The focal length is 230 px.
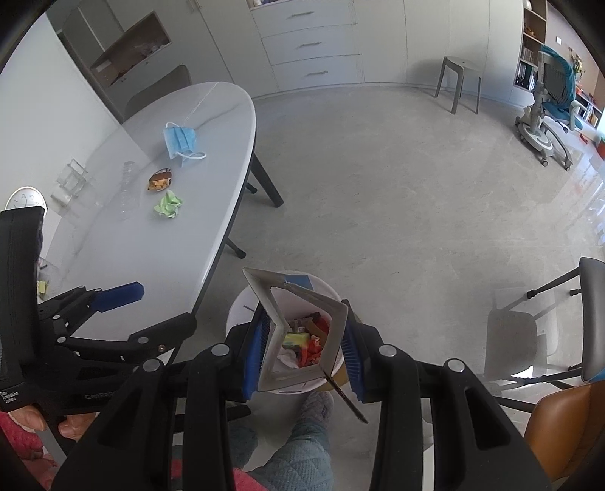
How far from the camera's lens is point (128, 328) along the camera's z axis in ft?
0.822

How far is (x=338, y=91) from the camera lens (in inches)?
67.56

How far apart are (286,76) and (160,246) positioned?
2.090 metres

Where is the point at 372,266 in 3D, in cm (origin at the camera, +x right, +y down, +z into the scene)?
(31.0, 7.3, 99.1)

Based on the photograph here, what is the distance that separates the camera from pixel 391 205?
43.39 inches

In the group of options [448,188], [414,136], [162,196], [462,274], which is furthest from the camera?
[414,136]

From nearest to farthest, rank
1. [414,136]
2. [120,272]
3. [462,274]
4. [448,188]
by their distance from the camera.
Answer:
[120,272] < [462,274] < [448,188] < [414,136]

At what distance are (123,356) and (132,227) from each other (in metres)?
0.350

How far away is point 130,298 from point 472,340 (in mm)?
1100

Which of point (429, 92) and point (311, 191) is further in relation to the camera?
point (429, 92)

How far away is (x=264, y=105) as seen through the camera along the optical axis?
1842 millimetres

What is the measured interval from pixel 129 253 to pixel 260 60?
2060mm

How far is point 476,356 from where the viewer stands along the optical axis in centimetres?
70.2

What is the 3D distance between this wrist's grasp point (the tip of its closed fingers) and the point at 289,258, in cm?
96.9

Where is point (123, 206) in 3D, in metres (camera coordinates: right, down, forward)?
(-0.379, -0.091, 0.385)

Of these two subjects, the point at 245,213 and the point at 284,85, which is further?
the point at 284,85

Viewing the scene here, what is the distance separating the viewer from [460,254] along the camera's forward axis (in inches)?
35.82

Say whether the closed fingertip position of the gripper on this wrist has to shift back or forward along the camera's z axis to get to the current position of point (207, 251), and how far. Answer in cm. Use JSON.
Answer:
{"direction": "forward", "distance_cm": 14.2}

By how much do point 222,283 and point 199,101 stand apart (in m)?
0.846

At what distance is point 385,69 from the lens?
58.28 inches

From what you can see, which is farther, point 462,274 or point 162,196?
point 462,274

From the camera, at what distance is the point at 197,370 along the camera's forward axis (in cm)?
6.4

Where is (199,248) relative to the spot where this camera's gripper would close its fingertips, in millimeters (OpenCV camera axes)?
(-131, -37, 148)

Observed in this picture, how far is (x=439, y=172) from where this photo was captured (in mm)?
1129

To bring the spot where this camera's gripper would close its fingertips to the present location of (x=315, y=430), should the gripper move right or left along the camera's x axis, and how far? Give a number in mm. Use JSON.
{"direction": "right", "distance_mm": 44}

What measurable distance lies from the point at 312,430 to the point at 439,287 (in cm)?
76.1

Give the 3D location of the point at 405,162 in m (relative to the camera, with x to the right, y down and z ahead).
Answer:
(0.604, -0.507, 1.205)
